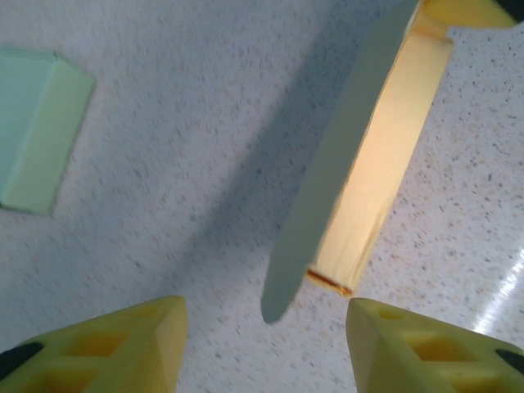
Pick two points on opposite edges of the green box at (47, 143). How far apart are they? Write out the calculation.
Physical size ≈ 15.1 cm
Endpoints: (47, 53), (47, 212)
Apparent size = 212 − 53 = 159 px
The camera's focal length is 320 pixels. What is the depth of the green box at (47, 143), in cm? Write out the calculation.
Depth = focal length × physical size / apparent size = 320 × 15.1 / 159 = 30.4 cm
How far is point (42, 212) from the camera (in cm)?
30.4
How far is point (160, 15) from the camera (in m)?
0.340
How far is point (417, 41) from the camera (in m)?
0.160
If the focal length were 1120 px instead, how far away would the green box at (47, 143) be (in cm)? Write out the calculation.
Depth = focal length × physical size / apparent size = 1120 × 15.1 / 159 = 106.4 cm
